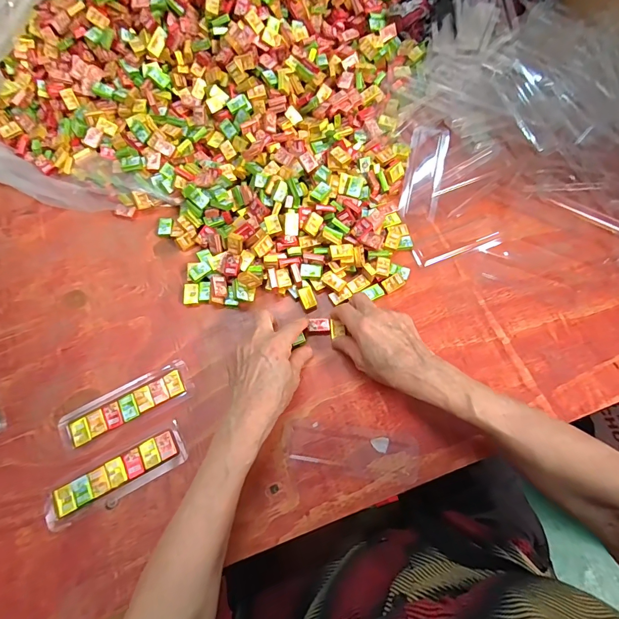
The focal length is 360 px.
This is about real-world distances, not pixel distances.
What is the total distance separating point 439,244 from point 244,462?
1.155ft

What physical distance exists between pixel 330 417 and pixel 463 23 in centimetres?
62.6

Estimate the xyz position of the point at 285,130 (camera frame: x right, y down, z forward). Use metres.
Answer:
(-0.034, -0.251, 0.511)

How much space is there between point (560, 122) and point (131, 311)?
2.018ft

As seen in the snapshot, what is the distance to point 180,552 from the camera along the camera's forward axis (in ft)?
0.898

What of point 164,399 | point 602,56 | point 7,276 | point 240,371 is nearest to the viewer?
point 240,371

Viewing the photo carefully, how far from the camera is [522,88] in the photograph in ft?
1.595

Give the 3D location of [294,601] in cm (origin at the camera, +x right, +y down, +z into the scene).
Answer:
(-1.7, 33.9, 42.3)

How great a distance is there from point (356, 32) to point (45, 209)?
20.64 inches

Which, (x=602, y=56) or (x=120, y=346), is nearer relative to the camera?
(x=120, y=346)

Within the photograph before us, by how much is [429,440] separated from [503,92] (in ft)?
1.509

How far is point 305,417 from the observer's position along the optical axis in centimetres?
39.2

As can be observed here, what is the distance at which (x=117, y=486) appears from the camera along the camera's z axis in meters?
0.359

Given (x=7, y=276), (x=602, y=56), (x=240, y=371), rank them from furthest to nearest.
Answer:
(x=602, y=56) → (x=7, y=276) → (x=240, y=371)

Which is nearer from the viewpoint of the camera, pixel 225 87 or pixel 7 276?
pixel 7 276

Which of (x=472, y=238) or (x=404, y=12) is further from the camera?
(x=404, y=12)

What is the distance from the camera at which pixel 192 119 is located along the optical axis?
518mm

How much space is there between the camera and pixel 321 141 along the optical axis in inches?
19.77

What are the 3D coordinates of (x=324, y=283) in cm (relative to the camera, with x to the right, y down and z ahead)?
(1.9, -3.1, 43.9)

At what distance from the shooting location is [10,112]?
527 millimetres

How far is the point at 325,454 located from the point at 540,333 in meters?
0.289

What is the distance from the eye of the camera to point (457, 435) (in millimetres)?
378

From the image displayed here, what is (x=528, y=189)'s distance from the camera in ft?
1.616
